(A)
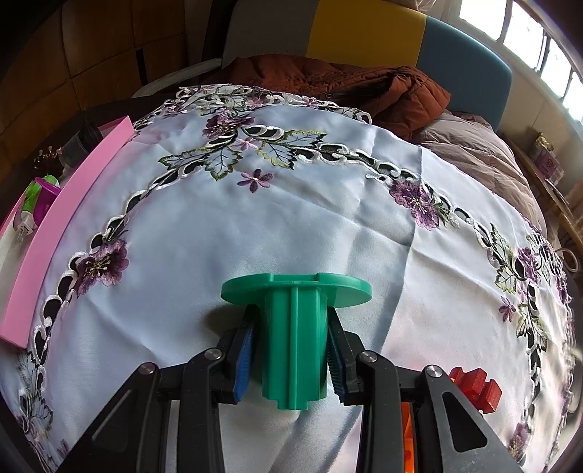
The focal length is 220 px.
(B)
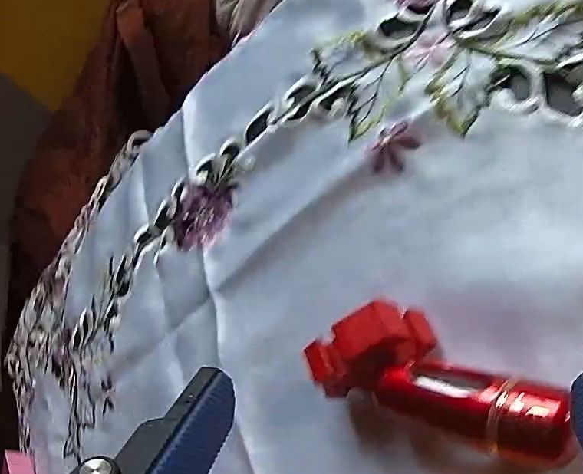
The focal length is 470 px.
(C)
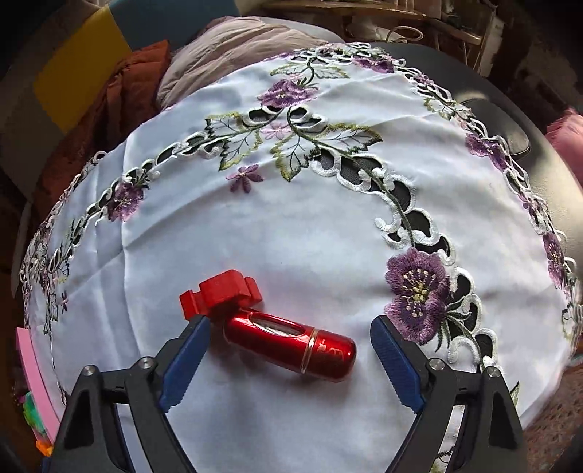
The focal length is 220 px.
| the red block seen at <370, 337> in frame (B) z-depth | 15.4 cm. |
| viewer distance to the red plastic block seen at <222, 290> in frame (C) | 11.2 cm. |
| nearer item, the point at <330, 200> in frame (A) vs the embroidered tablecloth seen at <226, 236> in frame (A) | The embroidered tablecloth seen at <226, 236> in frame (A). |
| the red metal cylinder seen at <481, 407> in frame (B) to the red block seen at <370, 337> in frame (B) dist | 4.5 cm. |
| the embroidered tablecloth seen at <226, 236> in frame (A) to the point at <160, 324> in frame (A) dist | 7.0 cm. |
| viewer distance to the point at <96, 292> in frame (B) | 38.5 cm. |
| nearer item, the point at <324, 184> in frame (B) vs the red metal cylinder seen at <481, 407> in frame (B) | The red metal cylinder seen at <481, 407> in frame (B). |
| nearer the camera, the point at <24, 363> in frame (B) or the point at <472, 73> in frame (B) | The point at <472, 73> in frame (B). |
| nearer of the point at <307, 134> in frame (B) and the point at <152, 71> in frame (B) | The point at <307, 134> in frame (B). |
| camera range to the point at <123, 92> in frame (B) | 60.8 cm. |
